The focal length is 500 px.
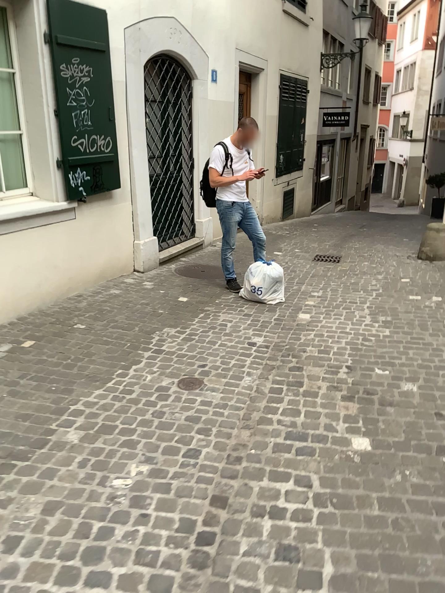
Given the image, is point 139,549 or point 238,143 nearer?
point 139,549

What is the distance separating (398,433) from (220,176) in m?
3.06

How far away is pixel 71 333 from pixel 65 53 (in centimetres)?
248

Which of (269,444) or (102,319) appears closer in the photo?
(269,444)

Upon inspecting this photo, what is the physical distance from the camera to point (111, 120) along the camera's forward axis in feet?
15.7

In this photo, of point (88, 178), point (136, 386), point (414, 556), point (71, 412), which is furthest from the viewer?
point (88, 178)

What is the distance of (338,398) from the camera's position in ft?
9.78

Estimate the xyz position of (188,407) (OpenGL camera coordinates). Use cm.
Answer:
(-21, -66, -289)

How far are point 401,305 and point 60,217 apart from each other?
10.7 feet

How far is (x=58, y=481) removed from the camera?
7.39 ft

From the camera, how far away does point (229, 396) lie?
304 centimetres

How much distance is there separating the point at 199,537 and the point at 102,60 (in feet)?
13.8

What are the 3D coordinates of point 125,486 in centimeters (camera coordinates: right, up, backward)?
(-44, -87, -223)

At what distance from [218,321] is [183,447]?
1827mm

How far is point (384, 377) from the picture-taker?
322 centimetres

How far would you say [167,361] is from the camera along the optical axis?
349 centimetres

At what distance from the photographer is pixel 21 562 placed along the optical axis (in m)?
1.84

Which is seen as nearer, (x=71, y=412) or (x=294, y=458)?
(x=294, y=458)

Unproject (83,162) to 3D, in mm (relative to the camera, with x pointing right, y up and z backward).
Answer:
(-1312, 1243, -4641)

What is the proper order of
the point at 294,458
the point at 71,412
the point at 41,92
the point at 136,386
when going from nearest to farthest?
the point at 294,458 < the point at 71,412 < the point at 136,386 < the point at 41,92

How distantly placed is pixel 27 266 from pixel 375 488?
3.33 m

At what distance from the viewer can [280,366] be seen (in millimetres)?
3445

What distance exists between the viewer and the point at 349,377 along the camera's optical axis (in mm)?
3244
